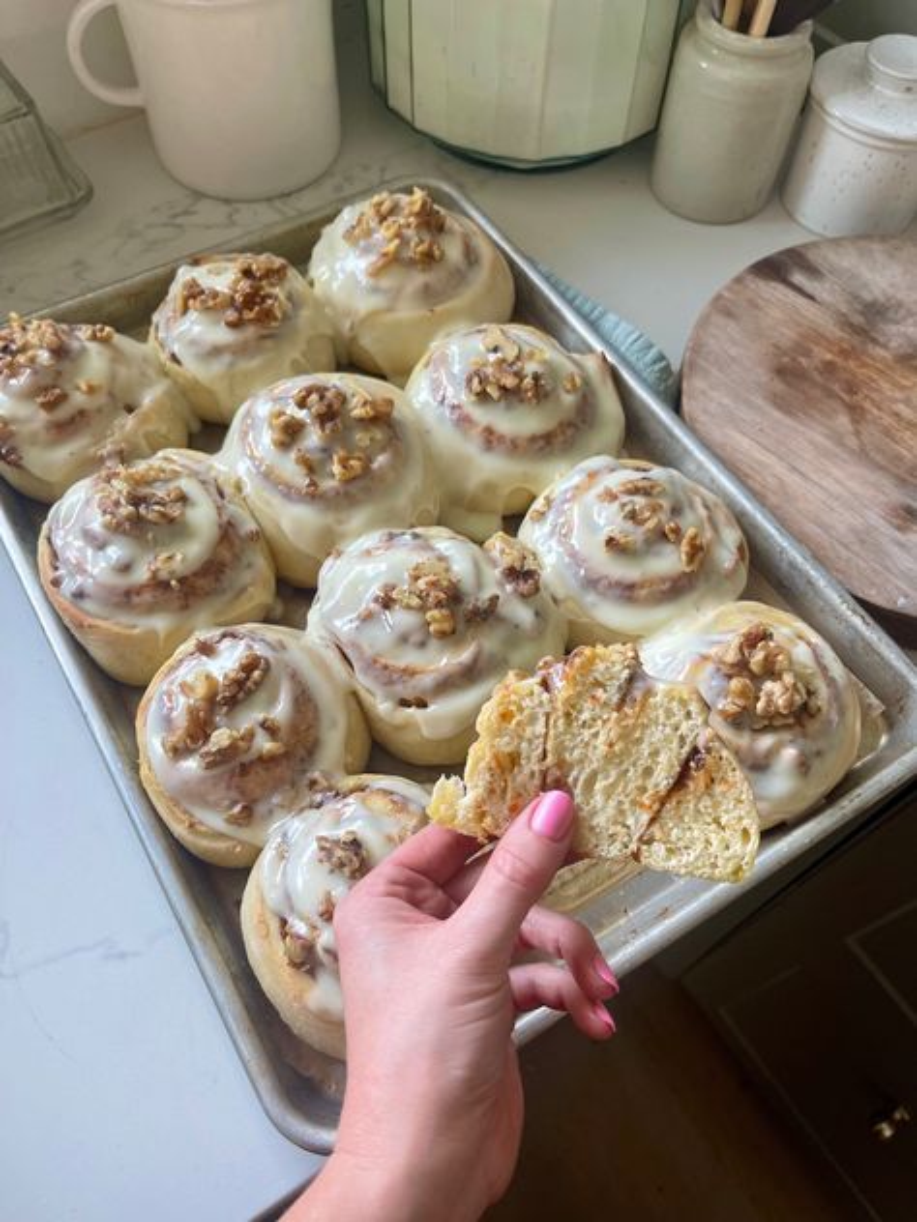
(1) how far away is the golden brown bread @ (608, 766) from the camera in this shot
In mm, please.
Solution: 511
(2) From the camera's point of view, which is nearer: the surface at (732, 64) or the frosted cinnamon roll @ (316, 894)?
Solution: frosted cinnamon roll @ (316, 894)
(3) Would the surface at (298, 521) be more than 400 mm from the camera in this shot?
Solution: yes
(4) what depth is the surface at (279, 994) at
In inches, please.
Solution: 21.9
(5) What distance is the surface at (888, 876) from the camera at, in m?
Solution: 0.666
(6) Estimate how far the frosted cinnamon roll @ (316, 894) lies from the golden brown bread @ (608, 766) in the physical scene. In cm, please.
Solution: 11.9
